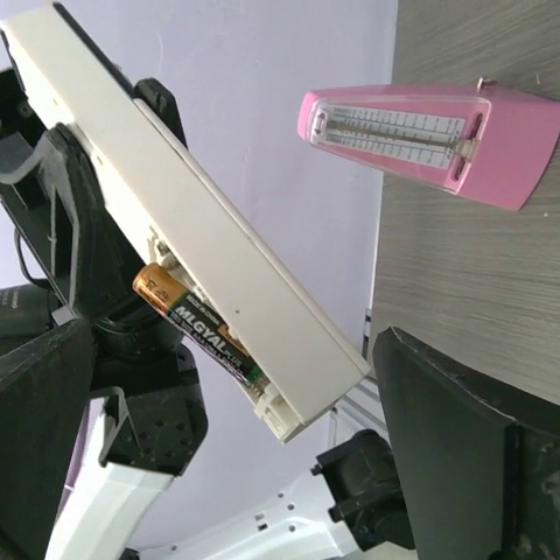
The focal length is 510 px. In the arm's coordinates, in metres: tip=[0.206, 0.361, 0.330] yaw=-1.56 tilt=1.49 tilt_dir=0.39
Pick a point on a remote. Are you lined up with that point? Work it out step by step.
Remote: at (177, 222)
Where the gripper would land if it went straight down: right of the picture
Error right in the picture ~ 0.026 m, after correcting for the viewing angle (in raw pixels, the point is left of the landing spot)
Error up in the picture ~ 0.024 m
Picture right, in the arm's axes = (cos(yaw), sin(yaw)) = (cos(-1.56), sin(-1.56)) = (0.011, -1.000)
Picture up, in the arm's axes = (-sin(yaw), cos(yaw)) = (1.000, 0.011)
Move = error right * picture right + error up * picture up = 0.026 * (0.011, -1.000) + 0.024 * (1.000, 0.011) = (0.024, -0.026) m
Goal = tip + move = (0.206, 0.361) + (0.024, -0.026) = (0.230, 0.335) m
Distance to move = sqrt(0.024**2 + (-0.026)**2) = 0.035 m
Lined up (within 0.02 m)? 0.035 >= 0.02, so no
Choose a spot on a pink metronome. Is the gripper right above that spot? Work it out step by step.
Pink metronome: at (434, 135)
Where the gripper would land if it went straight down: right of the picture
Error right in the picture ~ -0.170 m
Error up in the picture ~ 0.210 m
Picture right, in the arm's axes = (cos(yaw), sin(yaw)) = (cos(-1.56), sin(-1.56)) = (0.011, -1.000)
Picture up, in the arm's axes = (-sin(yaw), cos(yaw)) = (1.000, 0.011)
Move = error right * picture right + error up * picture up = -0.170 * (0.011, -1.000) + 0.210 * (1.000, 0.011) = (0.208, 0.172) m
Goal = tip + move = (0.206, 0.361) + (0.208, 0.172) = (0.414, 0.533) m
Distance to move = sqrt(0.208**2 + 0.172**2) = 0.270 m
Lined up (within 0.02 m)? 0.270 >= 0.02, so no
